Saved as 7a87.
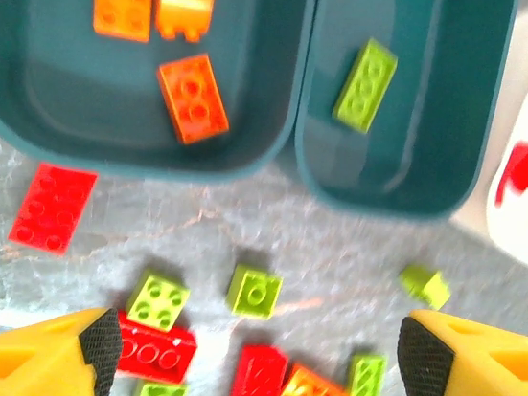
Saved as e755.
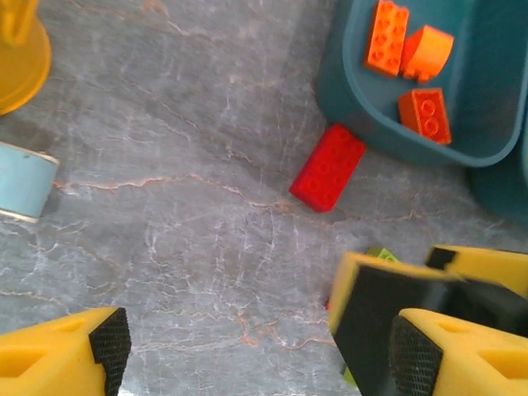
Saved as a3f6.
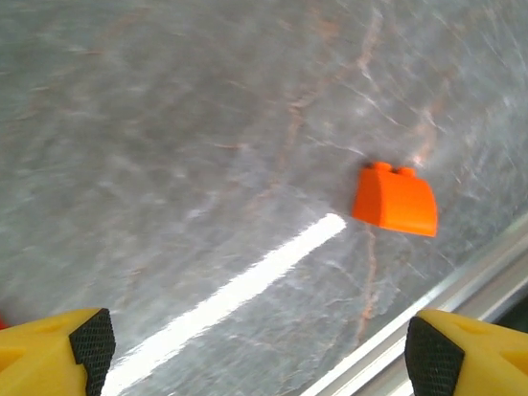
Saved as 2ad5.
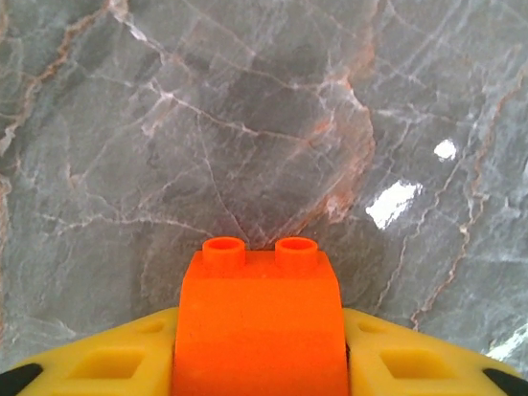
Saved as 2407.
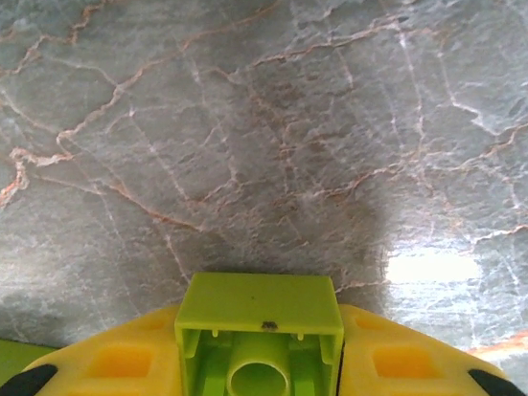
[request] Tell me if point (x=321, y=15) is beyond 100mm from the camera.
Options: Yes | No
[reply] No
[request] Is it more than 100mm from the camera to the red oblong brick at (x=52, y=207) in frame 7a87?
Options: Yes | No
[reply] Yes
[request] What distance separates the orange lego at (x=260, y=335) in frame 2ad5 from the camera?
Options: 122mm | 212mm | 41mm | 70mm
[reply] 70mm
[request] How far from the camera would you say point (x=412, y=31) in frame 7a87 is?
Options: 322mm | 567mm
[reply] 322mm
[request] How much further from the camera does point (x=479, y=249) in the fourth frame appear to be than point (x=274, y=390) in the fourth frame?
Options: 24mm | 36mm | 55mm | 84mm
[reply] 24mm
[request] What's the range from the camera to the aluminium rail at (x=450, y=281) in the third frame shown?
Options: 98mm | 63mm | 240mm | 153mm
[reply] 240mm
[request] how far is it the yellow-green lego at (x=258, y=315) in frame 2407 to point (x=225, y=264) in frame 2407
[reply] 19mm
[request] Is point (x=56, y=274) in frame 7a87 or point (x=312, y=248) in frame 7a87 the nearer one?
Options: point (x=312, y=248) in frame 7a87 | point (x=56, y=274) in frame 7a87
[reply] point (x=56, y=274) in frame 7a87
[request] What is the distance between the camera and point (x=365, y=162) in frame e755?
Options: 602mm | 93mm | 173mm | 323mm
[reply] 323mm
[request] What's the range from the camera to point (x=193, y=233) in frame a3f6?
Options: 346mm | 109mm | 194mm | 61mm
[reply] 194mm
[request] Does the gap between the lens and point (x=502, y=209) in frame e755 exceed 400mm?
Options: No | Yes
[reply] No
